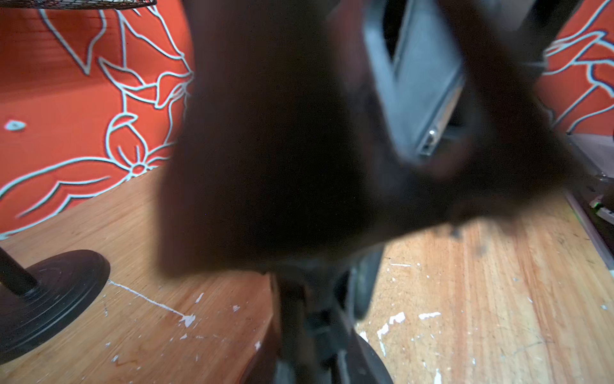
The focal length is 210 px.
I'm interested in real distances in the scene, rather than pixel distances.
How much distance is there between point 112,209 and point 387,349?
0.450 meters

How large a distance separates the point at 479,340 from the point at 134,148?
0.636 metres

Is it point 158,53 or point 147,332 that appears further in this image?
point 158,53

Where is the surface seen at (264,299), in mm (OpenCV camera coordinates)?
(-47, 107, 216)

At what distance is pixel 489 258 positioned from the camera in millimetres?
234

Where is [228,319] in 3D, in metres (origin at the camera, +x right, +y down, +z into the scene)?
(-0.077, 0.118, 0.203)

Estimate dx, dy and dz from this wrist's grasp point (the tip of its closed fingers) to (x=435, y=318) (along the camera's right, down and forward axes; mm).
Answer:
(109, 59, 94)

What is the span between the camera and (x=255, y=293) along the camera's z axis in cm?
22.2

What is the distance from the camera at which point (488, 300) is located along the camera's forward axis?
0.198 metres

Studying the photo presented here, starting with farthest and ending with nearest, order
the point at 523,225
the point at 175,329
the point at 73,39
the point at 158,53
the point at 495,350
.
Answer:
the point at 158,53 > the point at 73,39 > the point at 523,225 > the point at 175,329 > the point at 495,350

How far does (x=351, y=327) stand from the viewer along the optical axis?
0.071 metres

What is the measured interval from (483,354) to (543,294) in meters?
0.092

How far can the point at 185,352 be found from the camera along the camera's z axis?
183 millimetres

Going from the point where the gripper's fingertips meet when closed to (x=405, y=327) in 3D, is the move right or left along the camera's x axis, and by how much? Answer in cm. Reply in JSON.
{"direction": "right", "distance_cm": 8.2}

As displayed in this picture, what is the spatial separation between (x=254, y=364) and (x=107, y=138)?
55.8 cm

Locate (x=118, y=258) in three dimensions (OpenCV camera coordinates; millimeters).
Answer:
(-246, 87, 275)

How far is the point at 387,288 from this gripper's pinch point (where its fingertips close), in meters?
0.150

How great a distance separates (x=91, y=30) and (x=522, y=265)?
0.722 metres

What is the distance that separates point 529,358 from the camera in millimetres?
162

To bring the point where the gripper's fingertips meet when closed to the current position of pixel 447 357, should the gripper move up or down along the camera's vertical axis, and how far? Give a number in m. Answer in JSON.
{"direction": "down", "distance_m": 0.074}

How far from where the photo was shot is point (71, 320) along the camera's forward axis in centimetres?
21.2

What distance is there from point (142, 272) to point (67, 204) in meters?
0.298

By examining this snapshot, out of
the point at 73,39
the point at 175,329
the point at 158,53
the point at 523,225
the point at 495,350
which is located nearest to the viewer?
the point at 495,350

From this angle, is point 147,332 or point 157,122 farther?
point 157,122

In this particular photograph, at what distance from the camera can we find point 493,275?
0.217 m

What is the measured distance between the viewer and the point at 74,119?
389 millimetres

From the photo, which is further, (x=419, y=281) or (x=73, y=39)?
(x=73, y=39)
